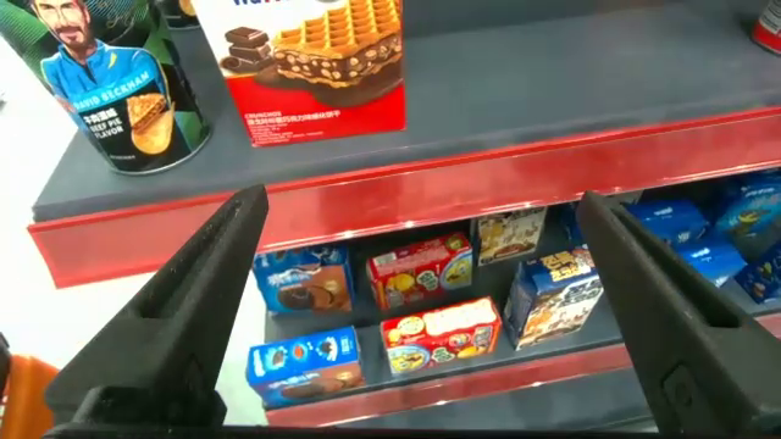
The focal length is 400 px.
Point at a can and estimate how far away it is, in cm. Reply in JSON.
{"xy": [93, 44], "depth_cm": 18.1}
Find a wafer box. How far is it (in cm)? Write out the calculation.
Location: (310, 53)
Edge pixels: (222, 73), (400, 73)
Apparent size = 400 - 222 = 178 px
Actual size: about 9.3 cm
Depth = focal length * actual size / apparent size = 400 * 9.3 / 178 = 20.9 cm
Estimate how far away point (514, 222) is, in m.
0.595
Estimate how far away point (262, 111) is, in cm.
22.5
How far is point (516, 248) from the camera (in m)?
0.644
